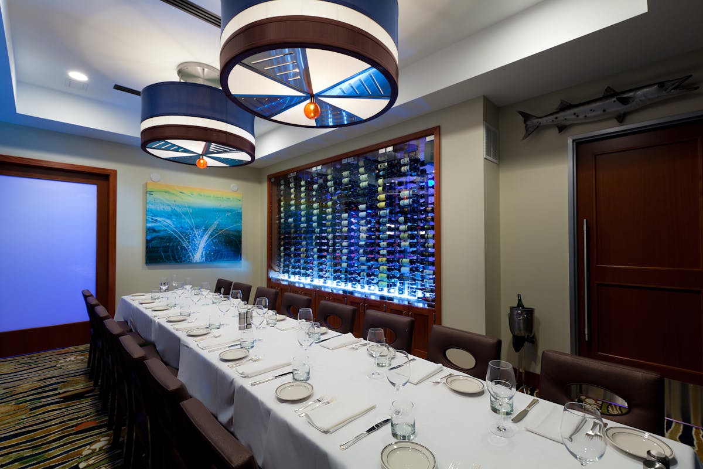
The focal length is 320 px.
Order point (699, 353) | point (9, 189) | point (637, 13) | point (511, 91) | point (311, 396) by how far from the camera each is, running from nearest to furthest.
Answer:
point (311, 396)
point (637, 13)
point (699, 353)
point (511, 91)
point (9, 189)

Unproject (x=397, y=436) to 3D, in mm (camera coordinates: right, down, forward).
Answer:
(148, 650, 1035)

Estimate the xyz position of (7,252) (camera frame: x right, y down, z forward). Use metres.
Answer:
(-4.14, 0.22, 3.86)

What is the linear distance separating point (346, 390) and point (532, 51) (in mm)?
2626

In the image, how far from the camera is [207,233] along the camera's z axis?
5.28 metres

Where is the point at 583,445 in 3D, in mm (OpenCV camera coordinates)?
(613, 555, 847)

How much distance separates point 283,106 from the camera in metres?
1.99

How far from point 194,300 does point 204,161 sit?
145cm

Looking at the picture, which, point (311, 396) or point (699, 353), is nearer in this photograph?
point (311, 396)

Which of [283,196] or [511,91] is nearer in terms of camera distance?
[511,91]

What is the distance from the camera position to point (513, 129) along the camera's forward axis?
3176 mm

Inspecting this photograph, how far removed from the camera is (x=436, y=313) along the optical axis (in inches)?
128

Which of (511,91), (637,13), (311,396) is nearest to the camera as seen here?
(311,396)

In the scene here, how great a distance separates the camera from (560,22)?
7.36 feet

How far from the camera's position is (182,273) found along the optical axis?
16.5 ft

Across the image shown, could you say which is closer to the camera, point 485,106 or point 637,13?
point 637,13

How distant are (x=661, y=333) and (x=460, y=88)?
2.54 m

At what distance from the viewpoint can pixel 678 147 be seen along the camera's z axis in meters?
2.39

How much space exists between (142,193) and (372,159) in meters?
3.42

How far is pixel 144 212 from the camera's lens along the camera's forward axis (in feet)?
15.4

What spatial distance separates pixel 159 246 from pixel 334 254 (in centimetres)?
262

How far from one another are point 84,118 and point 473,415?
505 centimetres

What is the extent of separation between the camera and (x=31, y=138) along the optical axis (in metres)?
3.95
